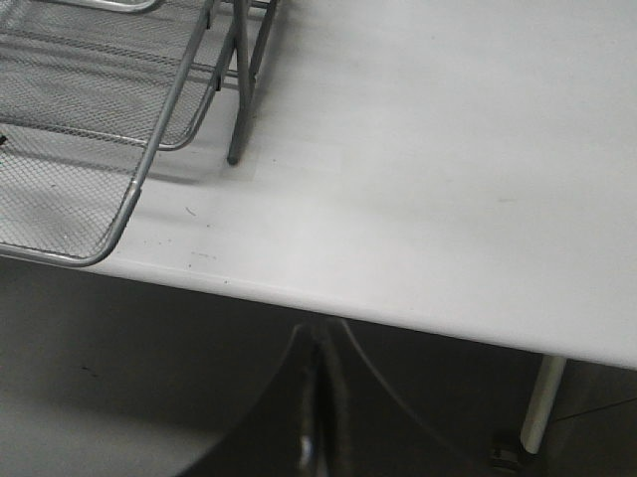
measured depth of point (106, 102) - 45.4 centimetres.
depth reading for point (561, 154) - 45.9 centimetres.
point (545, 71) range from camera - 50.8 centimetres.
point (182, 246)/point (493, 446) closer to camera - Point (182, 246).
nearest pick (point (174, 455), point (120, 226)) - Point (120, 226).
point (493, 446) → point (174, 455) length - 65.4 centimetres.
